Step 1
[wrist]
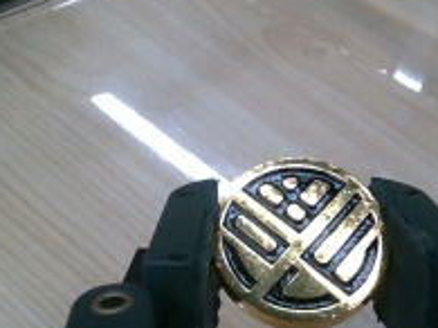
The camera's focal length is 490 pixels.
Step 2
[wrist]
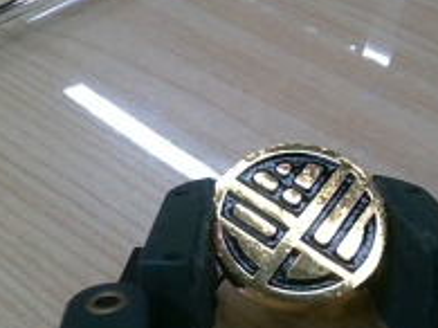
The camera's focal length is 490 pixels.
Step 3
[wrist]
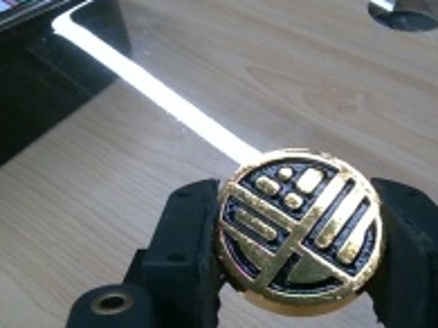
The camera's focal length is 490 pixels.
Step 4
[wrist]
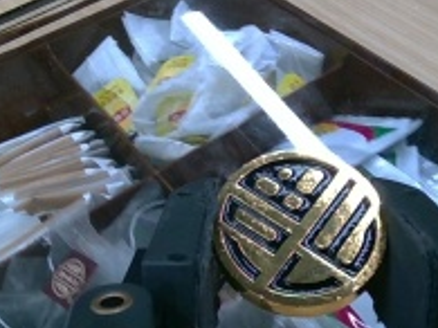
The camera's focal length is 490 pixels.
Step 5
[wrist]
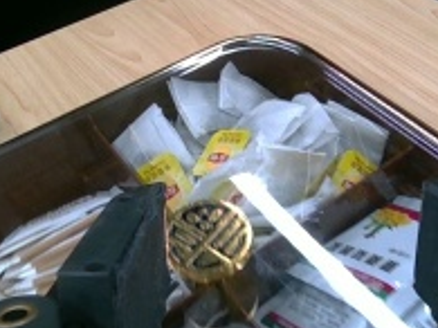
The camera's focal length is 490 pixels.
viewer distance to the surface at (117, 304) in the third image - 70 millimetres.
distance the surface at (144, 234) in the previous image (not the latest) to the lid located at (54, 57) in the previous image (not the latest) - 148 millimetres.
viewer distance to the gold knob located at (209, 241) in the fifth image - 175 millimetres.
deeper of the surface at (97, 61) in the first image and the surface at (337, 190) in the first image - The surface at (97, 61) in the first image.
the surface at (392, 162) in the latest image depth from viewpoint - 236 millimetres.
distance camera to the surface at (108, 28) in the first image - 213 millimetres.
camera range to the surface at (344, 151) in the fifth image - 251 millimetres.
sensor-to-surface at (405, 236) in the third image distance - 78 millimetres.
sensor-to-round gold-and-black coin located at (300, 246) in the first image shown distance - 87 millimetres.
